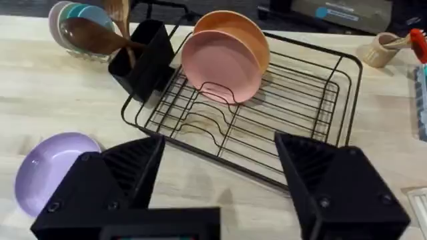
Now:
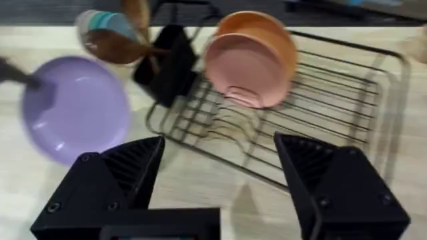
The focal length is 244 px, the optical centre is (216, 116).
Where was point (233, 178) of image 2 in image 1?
[207, 169]
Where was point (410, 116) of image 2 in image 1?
[364, 113]
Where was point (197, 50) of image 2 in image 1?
[174, 47]
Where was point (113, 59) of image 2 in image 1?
[91, 47]
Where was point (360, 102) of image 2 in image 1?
[322, 100]
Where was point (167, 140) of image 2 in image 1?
[143, 133]
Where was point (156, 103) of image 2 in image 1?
[131, 95]
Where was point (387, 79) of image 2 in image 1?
[345, 80]
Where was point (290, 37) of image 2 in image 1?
[264, 37]
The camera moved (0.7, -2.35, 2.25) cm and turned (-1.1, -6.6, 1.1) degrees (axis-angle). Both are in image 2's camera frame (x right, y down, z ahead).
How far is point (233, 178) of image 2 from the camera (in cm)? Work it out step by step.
Match in image 1: (207, 169)
Lens distortion: small
Without the rotation = (207, 169) rotated by (1.1, 6.6, -1.1) degrees = (236, 164)
Parallax in y = 164 - 178 = -14 px
Pixels from centre = 164 - 116 = 48 px
Depth = (focal length * move down - pixels from centre * move ahead) / parallax = (244 * (-2.35) - 48 * 2.25) / (-14) = (-573.4 - 108) / (-14) = -681.4 / (-14) = 48.7 cm
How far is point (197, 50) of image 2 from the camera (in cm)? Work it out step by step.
Match in image 1: (174, 47)
Lens distortion: small
Without the rotation = (174, 47) rotated by (1.1, 6.6, -1.1) degrees = (201, 43)
Parallax in y = 43 - 50 = -7 px, too small to triangulate
Estimated depth ≈ 63.6 cm
